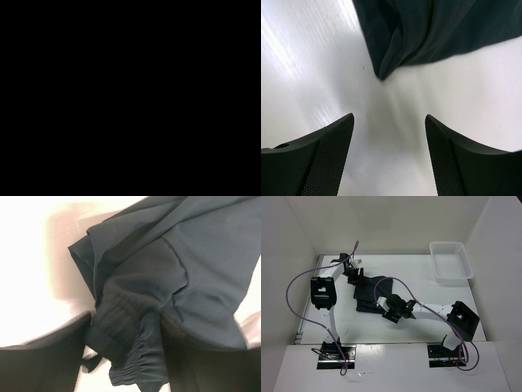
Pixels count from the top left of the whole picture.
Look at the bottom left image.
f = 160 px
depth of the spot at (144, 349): 0.161 m
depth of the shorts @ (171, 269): 0.147 m
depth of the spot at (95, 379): 0.223 m
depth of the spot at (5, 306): 0.135 m
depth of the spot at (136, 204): 0.138 m
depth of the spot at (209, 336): 0.197 m
